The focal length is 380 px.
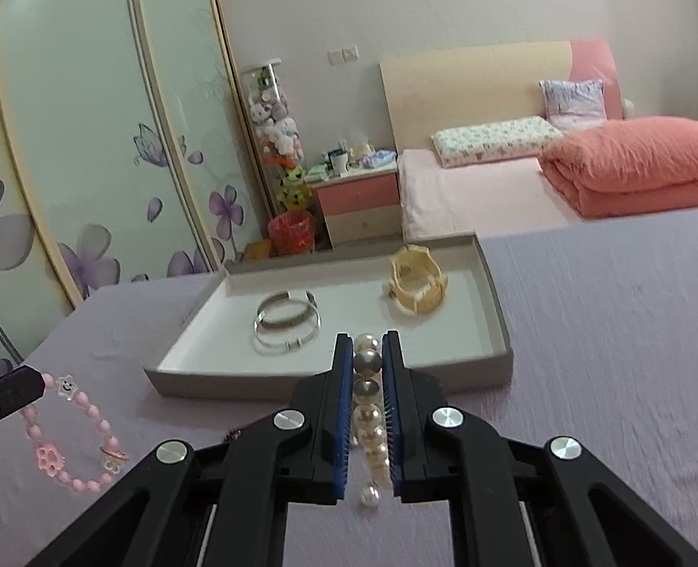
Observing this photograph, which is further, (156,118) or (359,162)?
(359,162)

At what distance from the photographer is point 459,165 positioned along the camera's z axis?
1.734m

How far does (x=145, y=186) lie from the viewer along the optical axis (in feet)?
4.372

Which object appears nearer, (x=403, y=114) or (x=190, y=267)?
(x=190, y=267)

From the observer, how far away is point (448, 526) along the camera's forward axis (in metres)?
0.187

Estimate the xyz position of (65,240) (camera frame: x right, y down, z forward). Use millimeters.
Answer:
(-861, -107, 920)

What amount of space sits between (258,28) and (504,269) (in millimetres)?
2281

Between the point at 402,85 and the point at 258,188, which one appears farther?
the point at 258,188

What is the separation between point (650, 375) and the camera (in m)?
0.222

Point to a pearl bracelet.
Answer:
[370, 417]

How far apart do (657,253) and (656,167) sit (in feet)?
2.856

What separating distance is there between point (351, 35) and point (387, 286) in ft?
6.815

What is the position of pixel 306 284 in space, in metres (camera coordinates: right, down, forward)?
(-0.052, 0.001, 0.472)

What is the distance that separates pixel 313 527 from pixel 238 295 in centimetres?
33.7

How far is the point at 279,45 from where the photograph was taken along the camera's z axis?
77.62 inches

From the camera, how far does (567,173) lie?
1.207m

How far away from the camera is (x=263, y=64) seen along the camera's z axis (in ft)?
6.122

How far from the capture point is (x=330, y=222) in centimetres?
214.9
